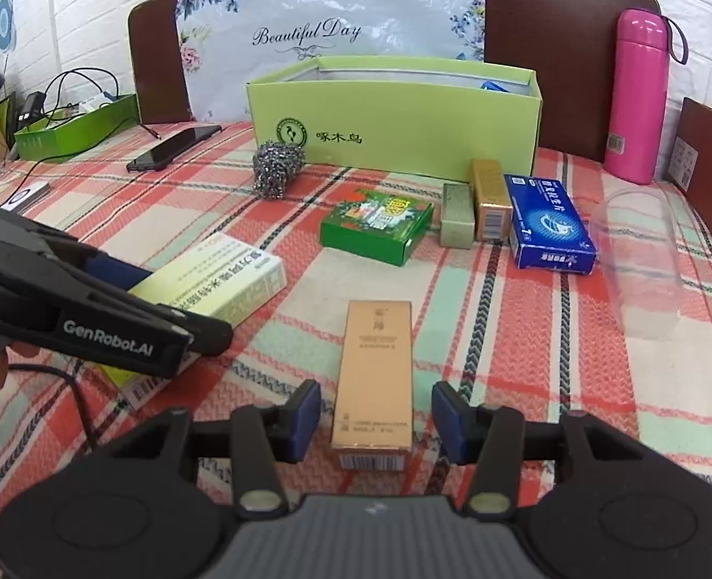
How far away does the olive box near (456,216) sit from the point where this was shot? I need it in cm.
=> 26.1cm.
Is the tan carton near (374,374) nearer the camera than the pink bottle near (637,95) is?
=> Yes.
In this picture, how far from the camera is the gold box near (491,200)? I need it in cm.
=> 25.9cm.
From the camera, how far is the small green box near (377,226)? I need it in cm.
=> 25.4cm.
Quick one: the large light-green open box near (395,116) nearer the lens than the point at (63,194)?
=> Yes.
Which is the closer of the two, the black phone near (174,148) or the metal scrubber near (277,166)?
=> The metal scrubber.
